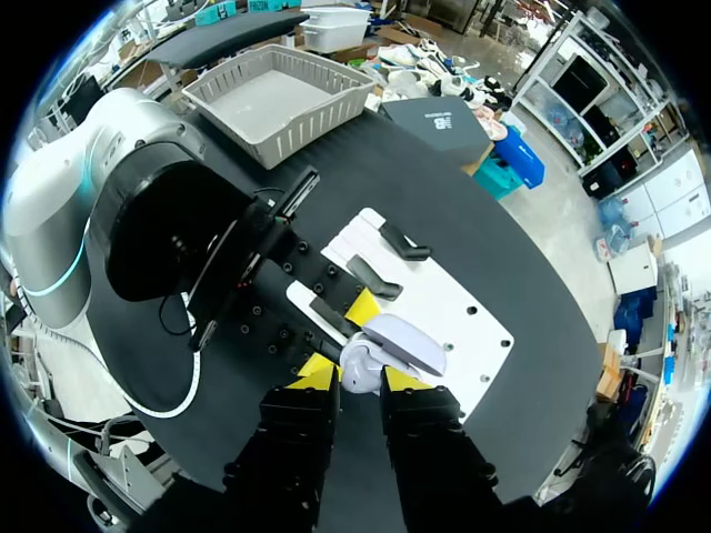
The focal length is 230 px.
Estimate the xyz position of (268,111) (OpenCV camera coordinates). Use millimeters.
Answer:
(-181, -328, 347)

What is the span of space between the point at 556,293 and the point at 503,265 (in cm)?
15.2

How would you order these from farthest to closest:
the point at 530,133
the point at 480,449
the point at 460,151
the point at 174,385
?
the point at 530,133
the point at 460,151
the point at 480,449
the point at 174,385

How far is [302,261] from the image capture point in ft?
0.40

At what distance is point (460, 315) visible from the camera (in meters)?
0.29

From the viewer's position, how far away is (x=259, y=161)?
30.3cm

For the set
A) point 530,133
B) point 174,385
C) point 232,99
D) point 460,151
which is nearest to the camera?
point 174,385

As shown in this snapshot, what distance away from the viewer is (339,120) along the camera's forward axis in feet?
1.10

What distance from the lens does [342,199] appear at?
317 mm

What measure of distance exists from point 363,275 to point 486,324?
189mm

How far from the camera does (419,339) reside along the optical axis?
105 mm

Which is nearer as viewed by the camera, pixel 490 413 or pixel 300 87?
pixel 490 413

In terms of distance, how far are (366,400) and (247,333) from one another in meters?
0.20

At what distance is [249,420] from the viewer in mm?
240

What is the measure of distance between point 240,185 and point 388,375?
33.8 cm

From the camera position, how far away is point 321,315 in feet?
0.81

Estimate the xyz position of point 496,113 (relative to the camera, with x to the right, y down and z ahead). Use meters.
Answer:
(0.654, -0.798, 0.780)

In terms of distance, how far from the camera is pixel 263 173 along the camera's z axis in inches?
12.32

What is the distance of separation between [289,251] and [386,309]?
181 mm

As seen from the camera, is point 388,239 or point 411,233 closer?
point 388,239

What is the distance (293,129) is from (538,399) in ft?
1.94

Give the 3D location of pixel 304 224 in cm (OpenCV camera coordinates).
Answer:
(-7.4, -7.2, 30.2)
